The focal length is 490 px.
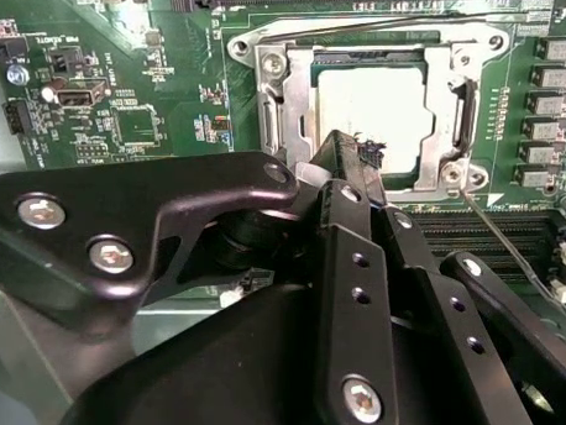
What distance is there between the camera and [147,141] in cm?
20.3

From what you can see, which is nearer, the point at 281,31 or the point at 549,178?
the point at 281,31

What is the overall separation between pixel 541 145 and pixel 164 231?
158mm

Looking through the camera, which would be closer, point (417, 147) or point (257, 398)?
point (257, 398)

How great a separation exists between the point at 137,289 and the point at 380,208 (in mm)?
77

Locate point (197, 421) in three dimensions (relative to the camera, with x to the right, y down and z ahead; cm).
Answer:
(-1.1, 2.6, 6.3)

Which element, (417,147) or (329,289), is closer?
(329,289)

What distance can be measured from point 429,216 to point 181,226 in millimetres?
142

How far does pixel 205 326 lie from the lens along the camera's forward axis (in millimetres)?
78

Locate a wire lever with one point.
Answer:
(530, 276)

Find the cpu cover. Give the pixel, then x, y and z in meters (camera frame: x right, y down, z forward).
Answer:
[286,104], at (0.001, -0.041, 0.182)

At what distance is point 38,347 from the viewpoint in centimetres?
7.0

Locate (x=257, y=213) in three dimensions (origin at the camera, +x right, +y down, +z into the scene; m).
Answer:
(-0.005, 0.000, 0.109)

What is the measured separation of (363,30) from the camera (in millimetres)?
154

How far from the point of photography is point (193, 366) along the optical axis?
0.069 meters

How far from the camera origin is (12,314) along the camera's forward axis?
2.83 inches

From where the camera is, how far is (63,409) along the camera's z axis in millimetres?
65

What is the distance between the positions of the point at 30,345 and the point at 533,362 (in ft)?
0.300

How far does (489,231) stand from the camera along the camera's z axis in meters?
0.211
